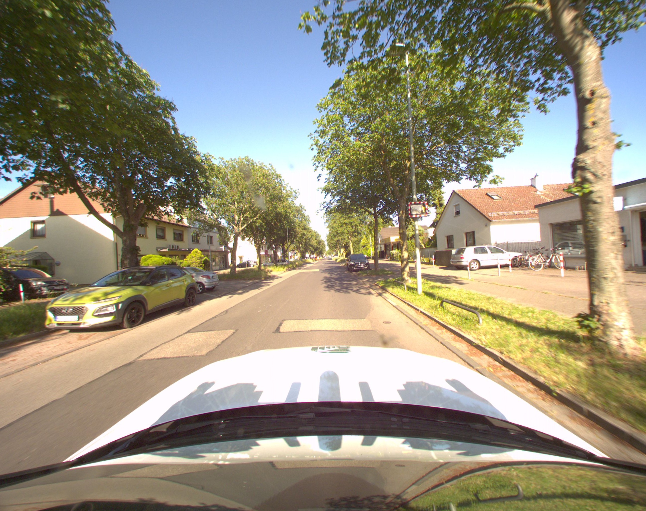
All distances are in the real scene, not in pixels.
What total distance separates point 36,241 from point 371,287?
26.5 m

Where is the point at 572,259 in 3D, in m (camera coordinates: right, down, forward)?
(11.96, 0.27, 11.80)

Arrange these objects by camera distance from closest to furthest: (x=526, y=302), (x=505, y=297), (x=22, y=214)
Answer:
(x=526, y=302), (x=505, y=297), (x=22, y=214)

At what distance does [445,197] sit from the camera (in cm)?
2923

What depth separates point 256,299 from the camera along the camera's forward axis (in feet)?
30.2

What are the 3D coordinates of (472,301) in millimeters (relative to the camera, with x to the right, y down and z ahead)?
(3787, 1220, 6293)

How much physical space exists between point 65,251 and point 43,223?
313cm

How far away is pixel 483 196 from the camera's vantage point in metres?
20.1

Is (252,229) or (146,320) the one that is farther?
(252,229)

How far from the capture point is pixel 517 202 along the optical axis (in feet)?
61.7

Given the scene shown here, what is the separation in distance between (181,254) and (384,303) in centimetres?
2905

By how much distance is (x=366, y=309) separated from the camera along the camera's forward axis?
22.3ft

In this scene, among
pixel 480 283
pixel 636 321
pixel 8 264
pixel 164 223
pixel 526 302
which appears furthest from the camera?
pixel 164 223

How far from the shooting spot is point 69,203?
62.9ft

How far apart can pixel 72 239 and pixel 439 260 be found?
29548mm

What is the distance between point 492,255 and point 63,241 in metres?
31.1

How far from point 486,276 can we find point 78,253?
28.5m

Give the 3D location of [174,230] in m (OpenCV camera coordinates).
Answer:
(-17.92, -2.76, 28.34)

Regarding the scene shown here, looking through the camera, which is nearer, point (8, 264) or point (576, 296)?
point (576, 296)

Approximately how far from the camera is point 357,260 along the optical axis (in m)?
21.8

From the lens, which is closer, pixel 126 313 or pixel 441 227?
pixel 126 313

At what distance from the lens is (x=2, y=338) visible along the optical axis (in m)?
5.36

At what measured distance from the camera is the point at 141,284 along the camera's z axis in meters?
6.91
